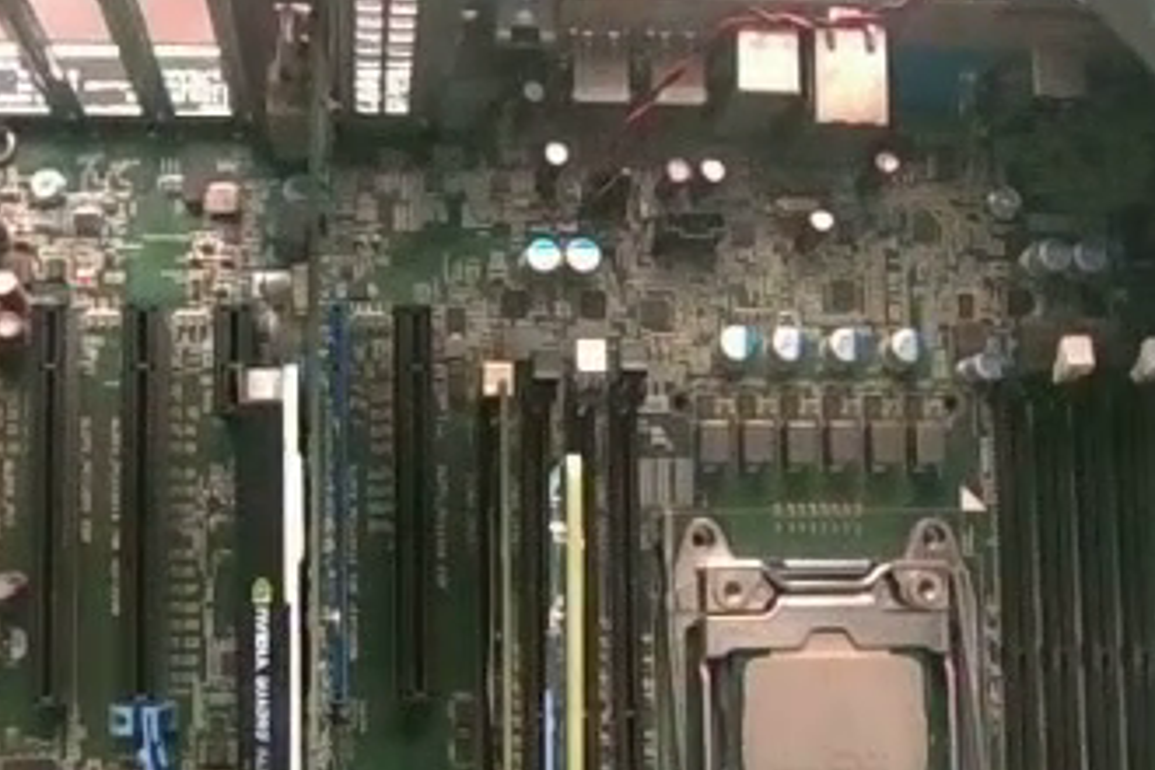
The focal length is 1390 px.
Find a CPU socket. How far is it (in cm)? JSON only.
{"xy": [827, 750], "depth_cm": 31.8}
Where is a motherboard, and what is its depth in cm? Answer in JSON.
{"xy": [470, 607], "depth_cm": 32.1}
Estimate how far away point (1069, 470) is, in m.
0.334
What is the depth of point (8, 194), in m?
0.319
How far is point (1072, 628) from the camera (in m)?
0.330
